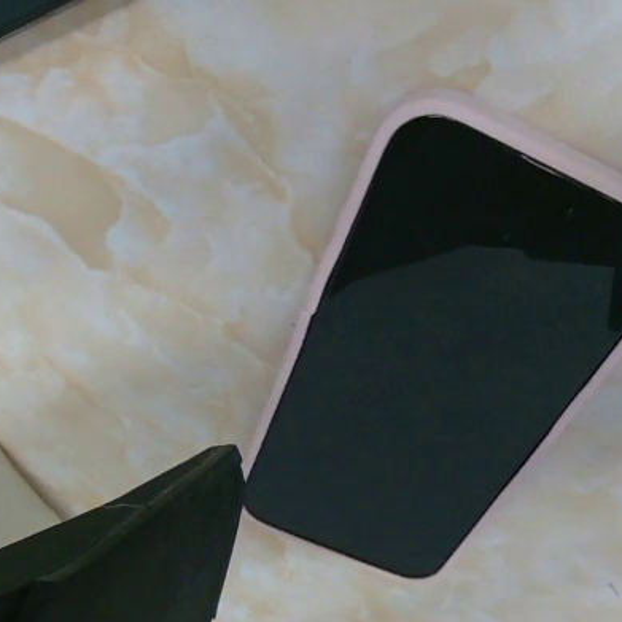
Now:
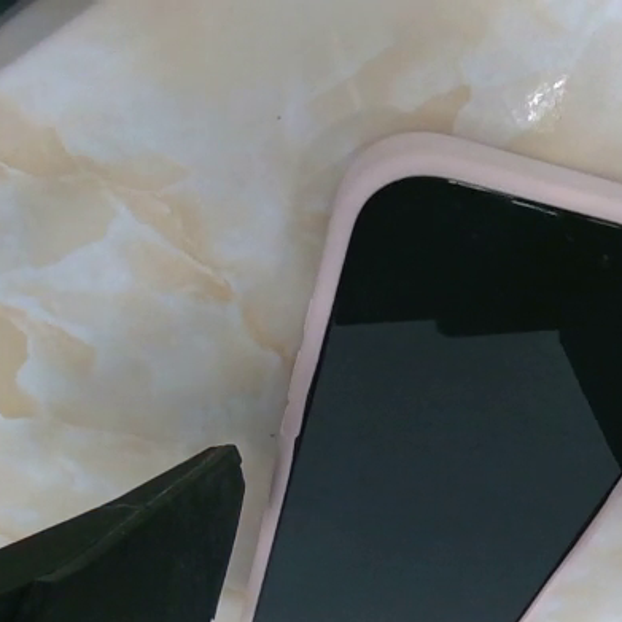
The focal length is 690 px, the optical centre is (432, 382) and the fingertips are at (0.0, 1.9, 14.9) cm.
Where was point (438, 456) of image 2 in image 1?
[418, 366]
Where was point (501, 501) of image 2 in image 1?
[464, 416]
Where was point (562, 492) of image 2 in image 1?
[514, 417]
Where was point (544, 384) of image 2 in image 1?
[512, 313]
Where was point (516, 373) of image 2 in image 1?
[490, 299]
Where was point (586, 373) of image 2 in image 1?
[546, 309]
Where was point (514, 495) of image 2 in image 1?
[475, 412]
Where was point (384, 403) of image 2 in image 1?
[382, 309]
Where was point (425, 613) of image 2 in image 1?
[387, 512]
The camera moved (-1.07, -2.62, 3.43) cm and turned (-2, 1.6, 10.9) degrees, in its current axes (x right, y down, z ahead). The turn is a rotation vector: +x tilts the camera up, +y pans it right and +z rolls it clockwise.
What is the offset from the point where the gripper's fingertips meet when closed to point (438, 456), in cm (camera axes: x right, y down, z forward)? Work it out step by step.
Same point in image 1: (418, 366)
Lens distortion: small
With the camera's turn undone = (418, 366) rotated by (2, -1.6, -10.9) degrees = (394, 347)
Disparity in y = 347 - 456 = -109 px
Pixels from centre = 347 - 382 = -35 px
Depth = (focal length · move down - pixels from centre · move ahead) / disparity = (690 · (-2.62) - (-35) · 3.43) / (-109) = (-1807.8 - (-120.05)) / (-109) = -1687.75 / (-109) = 15.5 cm
Right of the camera = (x - centre x) · depth / focal length = (438 - 432) · 15.5 / 690 = 0.1 cm
Down from the camera = (y - centre y) · depth / focal length = (456 - 382) · 15.5 / 690 = 1.7 cm
From the fingertips = (right, down, depth) - fingertips = (0.1, 1.7, 15.5) - (0.0, 1.9, 14.9) = (0.1, -0.2, 0.6) cm
Between the fingers? maybe
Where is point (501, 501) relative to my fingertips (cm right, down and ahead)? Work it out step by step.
Same point in image 1: (464, 416)
Lens distortion: small
With the camera's turn undone = (464, 416) rotated by (2, -1.6, -10.9) degrees = (448, 387)
Disparity in y = 387 - 501 = -114 px
Pixels from centre = 387 - 382 = 5 px
Depth = (focal length · move down - pixels from centre · move ahead) / disparity = (690 · (-2.62) - 5 · 3.43) / (-114) = (-1807.8 - 17.15) / (-114) = -1824.95 / (-114) = 16.0 cm
Right of the camera = (x - centre x) · depth / focal length = (501 - 432) · 16.0 / 690 = 1.6 cm
Down from the camera = (y - centre y) · depth / focal length = (501 - 382) · 16.0 / 690 = 2.8 cm
From the fingertips = (right, down, depth) - fingertips = (1.6, 2.8, 16.0) - (0.0, 1.9, 14.9) = (1.6, 0.9, 1.1) cm
Between the fingers? maybe
